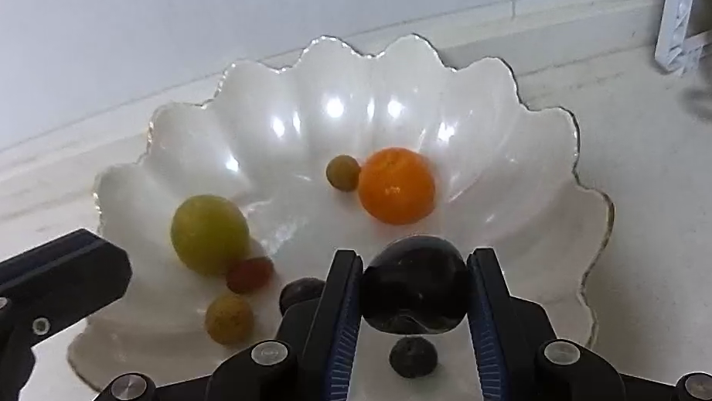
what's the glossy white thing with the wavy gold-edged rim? It's a scalloped bowl.
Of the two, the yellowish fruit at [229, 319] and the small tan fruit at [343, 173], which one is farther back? small tan fruit
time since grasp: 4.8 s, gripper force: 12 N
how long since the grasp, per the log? 4.8 s
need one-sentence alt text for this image A black gripper holds a dark, shiny round object over a white bowl with assorted round fruit in it.
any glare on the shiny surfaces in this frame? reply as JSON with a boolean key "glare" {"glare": true}
